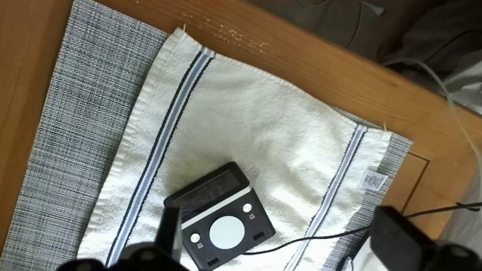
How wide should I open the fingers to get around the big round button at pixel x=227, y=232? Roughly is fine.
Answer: For the big round button at pixel x=227, y=232, the width is 40 mm.
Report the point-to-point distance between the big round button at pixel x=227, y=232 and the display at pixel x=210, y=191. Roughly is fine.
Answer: distance from the big round button at pixel x=227, y=232 to the display at pixel x=210, y=191 is roughly 51 mm
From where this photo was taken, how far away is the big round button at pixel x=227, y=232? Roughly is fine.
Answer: The distance between the lens and the big round button at pixel x=227, y=232 is 400 mm.
